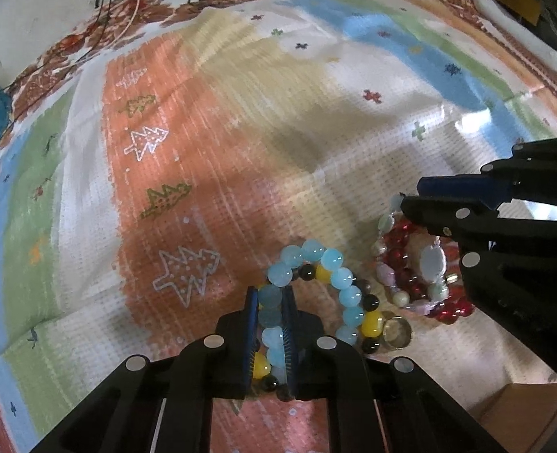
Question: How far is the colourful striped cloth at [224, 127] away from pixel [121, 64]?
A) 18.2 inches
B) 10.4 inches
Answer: B

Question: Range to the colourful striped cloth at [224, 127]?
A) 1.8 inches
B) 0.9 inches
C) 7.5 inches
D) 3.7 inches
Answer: C

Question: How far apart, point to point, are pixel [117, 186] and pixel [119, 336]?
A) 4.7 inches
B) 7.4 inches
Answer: A

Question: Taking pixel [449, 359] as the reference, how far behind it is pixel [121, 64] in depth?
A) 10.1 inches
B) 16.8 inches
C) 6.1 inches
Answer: C

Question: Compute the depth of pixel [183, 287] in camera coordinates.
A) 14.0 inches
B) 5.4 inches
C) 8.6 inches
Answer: B

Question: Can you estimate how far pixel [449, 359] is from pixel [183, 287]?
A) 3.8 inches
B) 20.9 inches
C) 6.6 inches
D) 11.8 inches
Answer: C

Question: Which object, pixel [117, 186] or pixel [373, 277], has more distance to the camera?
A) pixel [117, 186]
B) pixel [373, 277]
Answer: A

